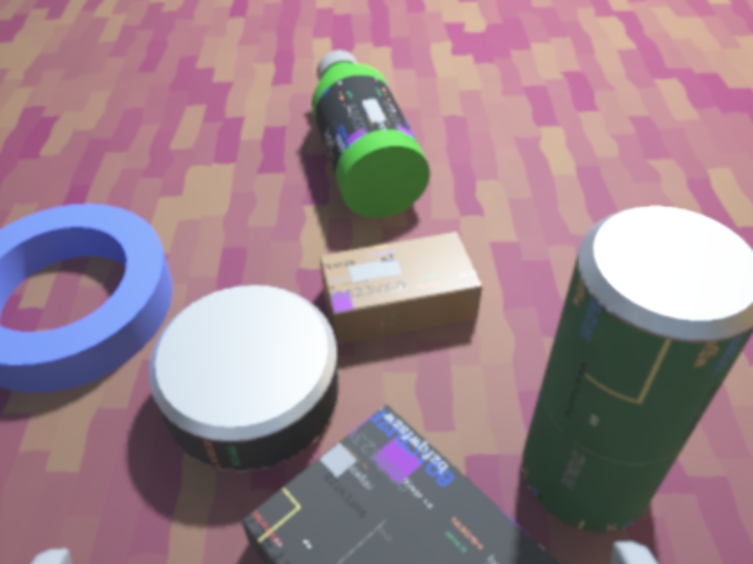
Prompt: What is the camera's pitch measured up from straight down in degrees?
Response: 42 degrees

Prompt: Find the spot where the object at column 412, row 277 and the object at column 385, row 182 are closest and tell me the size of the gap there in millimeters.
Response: 47 millimetres

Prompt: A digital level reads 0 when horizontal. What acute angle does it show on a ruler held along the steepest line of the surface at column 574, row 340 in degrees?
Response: 90 degrees

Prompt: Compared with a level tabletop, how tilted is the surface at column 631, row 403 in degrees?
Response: 90 degrees

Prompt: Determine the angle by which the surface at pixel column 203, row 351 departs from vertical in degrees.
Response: 90 degrees

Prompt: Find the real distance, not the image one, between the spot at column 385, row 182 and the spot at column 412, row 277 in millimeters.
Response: 74 millimetres

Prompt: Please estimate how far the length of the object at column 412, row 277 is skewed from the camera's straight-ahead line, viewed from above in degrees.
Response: 77 degrees

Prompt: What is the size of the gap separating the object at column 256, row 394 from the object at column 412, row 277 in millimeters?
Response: 7 millimetres

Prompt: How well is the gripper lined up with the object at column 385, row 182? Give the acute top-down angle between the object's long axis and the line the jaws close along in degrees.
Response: 78 degrees

